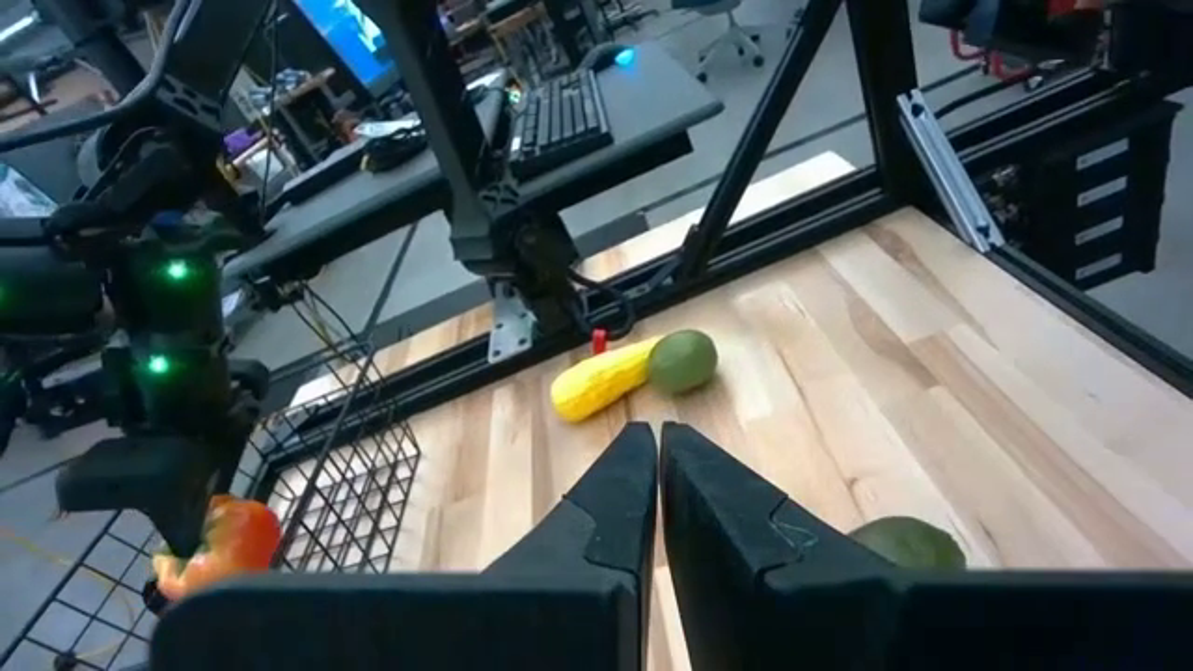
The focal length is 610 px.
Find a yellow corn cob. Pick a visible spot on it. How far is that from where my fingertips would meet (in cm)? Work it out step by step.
Where the fingertips would meet: pixel (657, 446), depth ≈ 11.0 cm
Yellow corn cob: pixel (606, 375), depth ≈ 51.5 cm
Ahead = object depth - fingertip depth = 51.5 - 11.0 = 40.5 cm
Right of the fingertips ≈ -0.6 cm
Down from the fingertips ≈ 1.0 cm
Straight-line distance = √(ahead² + right² + down²) = √(40.5² + (-0.6)² + 1.0²) = 40.5 cm
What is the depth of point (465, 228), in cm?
55.6
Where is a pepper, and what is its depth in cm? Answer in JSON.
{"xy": [243, 528], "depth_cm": 42.0}
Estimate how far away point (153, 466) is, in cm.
33.9
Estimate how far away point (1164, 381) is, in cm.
34.2
